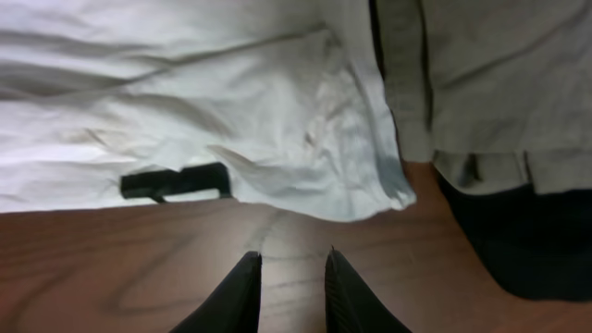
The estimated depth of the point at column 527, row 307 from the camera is 267 mm.
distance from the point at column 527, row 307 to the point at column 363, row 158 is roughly 209 mm
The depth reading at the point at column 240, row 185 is 236 mm.
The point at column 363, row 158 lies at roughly 228 mm from the camera.
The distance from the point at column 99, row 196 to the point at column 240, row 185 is 117 mm.
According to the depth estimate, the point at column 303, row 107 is 225 mm from the camera.
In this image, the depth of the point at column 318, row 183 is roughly 237 mm.
